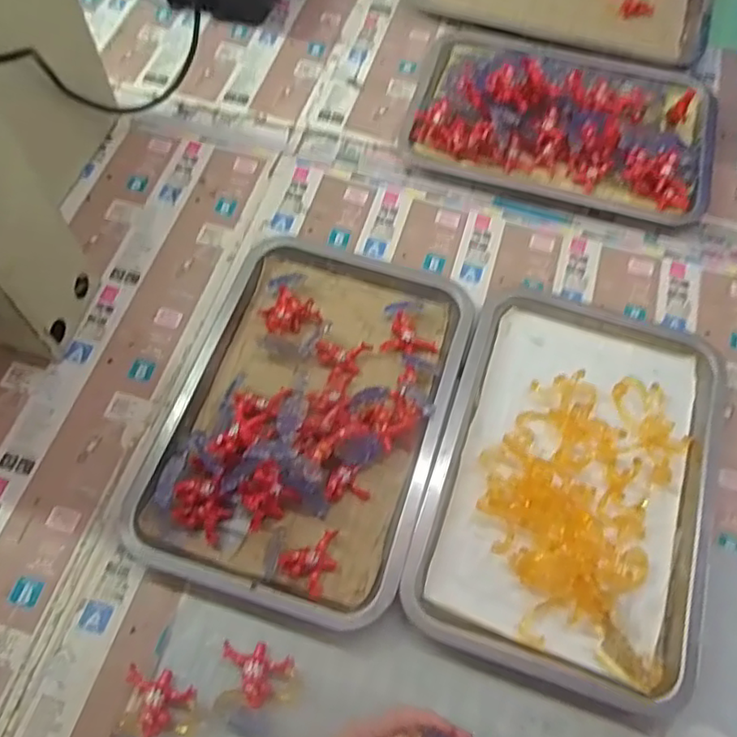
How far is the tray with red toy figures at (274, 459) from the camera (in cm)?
51.8
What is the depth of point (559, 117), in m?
0.626
